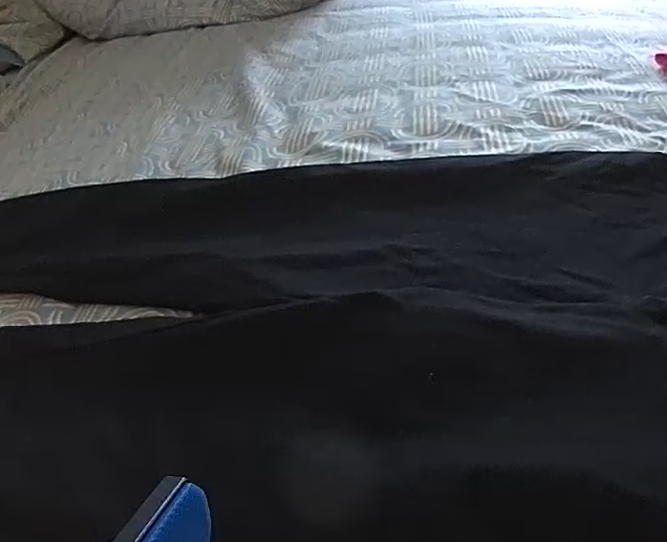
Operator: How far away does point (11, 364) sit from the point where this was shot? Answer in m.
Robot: 0.373 m
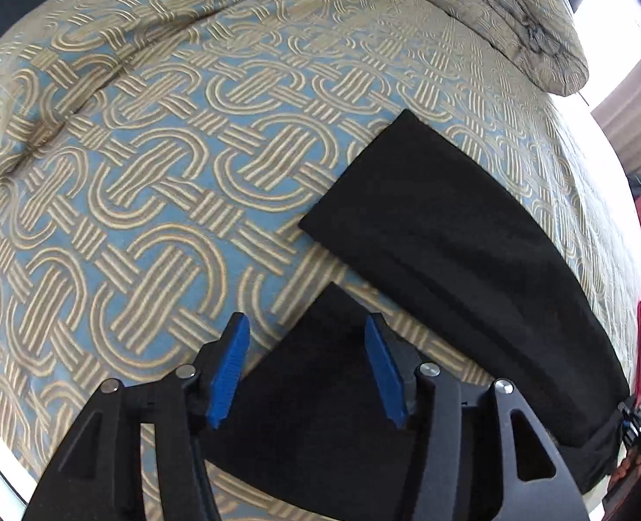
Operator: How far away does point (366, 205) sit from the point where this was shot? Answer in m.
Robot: 0.155 m
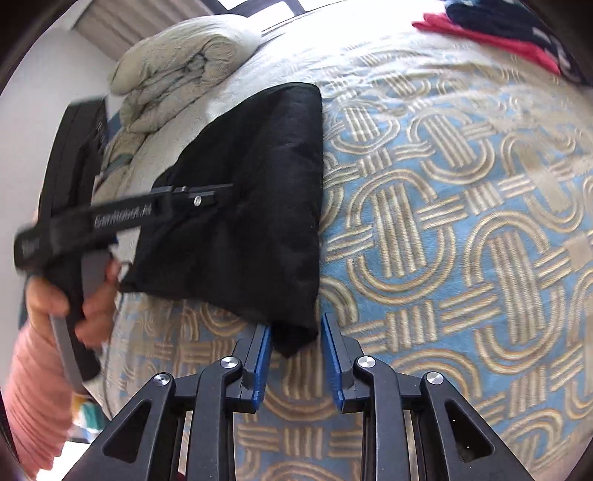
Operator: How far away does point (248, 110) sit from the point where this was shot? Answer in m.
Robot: 0.192 m
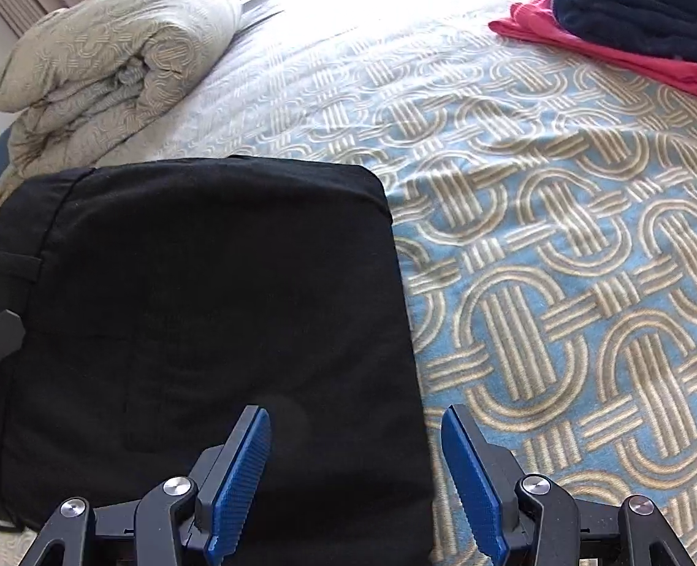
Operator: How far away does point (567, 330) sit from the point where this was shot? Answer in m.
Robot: 0.161 m
